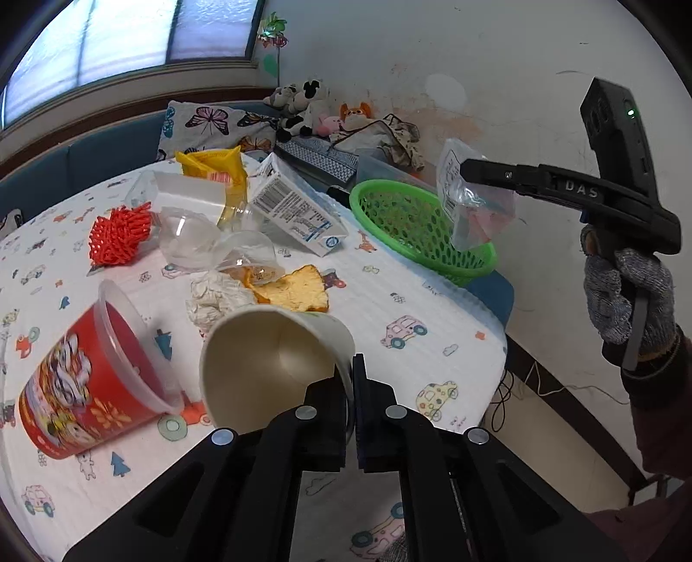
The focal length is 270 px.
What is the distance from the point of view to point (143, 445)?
11.8 centimetres

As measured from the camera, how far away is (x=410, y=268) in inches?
12.46

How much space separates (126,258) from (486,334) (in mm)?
403

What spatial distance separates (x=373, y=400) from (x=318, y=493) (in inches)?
3.91

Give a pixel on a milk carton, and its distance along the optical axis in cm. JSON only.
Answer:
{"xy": [294, 207], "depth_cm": 23.7}

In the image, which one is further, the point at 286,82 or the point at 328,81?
the point at 286,82

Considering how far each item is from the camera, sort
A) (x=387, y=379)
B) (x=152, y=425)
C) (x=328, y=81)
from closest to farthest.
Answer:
(x=152, y=425) → (x=387, y=379) → (x=328, y=81)

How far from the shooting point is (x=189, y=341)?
0.609 ft

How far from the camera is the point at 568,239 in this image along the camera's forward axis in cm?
70.5

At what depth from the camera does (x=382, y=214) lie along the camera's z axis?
533mm

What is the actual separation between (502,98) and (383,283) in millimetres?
960

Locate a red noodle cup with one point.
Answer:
(87, 376)

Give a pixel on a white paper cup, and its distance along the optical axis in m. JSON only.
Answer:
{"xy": [268, 359], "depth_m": 0.142}

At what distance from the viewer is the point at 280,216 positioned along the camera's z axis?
23.8 centimetres

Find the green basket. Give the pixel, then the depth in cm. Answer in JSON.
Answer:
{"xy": [411, 216], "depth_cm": 53.7}

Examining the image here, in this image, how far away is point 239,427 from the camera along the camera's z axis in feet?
0.377

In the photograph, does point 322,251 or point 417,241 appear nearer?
point 322,251

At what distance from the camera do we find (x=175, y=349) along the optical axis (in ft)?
0.581

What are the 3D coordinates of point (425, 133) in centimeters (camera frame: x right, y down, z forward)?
(33.8, -68.1, 94.5)

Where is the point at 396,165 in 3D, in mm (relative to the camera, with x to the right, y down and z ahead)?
(223, -558, 1049)

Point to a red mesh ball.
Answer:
[121,229]

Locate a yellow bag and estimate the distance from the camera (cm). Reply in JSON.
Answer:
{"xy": [216, 166], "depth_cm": 23.5}

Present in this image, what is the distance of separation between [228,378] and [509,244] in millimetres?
1074
